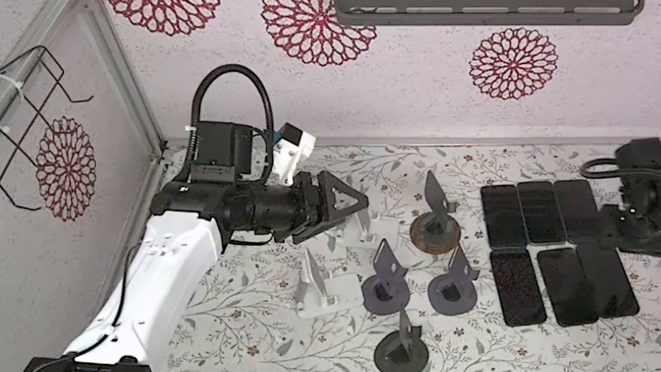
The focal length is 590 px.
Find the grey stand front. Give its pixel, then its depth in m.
(393, 358), 0.923 m
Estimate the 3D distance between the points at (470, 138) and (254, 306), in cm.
56.9
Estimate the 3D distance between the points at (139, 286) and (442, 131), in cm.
84.5
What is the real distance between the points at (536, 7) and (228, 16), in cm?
53.5
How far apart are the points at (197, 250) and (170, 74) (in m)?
0.699
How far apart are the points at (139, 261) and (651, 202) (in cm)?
56.4
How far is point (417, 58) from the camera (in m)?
1.139
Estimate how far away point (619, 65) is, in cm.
115.4
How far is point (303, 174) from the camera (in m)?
0.729
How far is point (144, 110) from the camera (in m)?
1.194
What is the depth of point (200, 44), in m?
1.098
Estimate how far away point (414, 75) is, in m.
1.170
